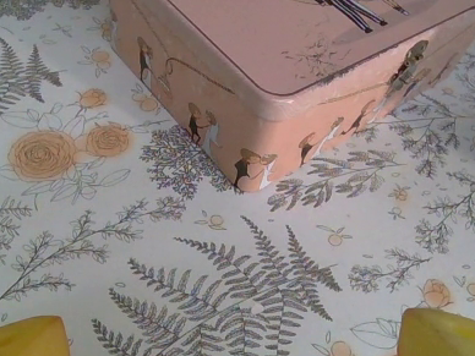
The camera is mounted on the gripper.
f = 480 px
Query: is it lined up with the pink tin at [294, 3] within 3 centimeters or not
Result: no
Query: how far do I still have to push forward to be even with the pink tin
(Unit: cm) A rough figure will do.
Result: 23 centimeters
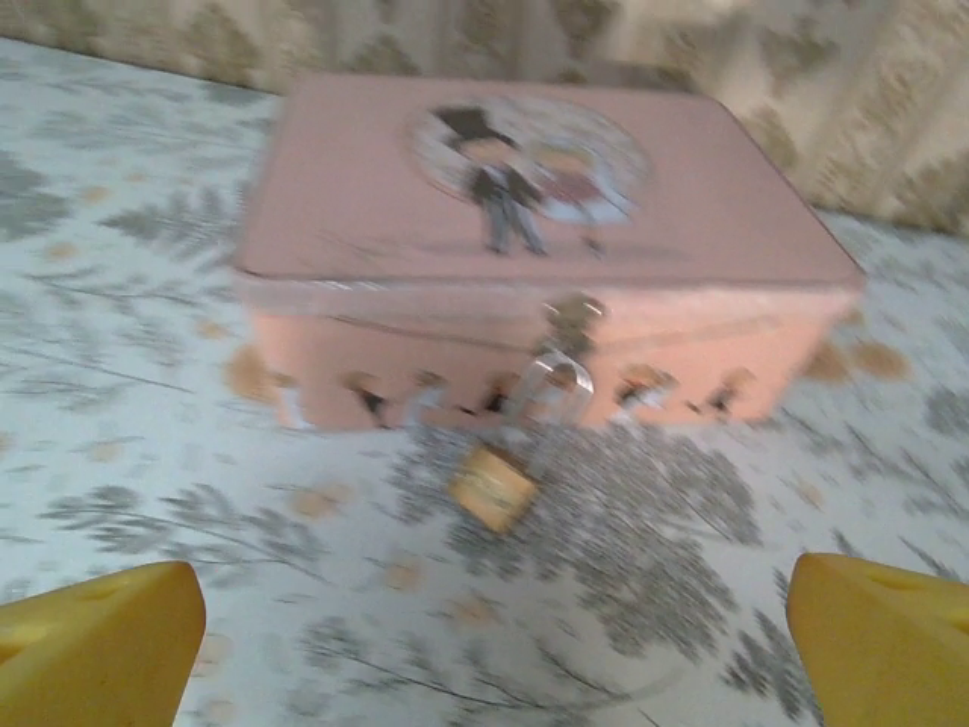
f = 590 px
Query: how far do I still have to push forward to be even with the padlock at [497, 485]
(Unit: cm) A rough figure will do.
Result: 12 centimeters
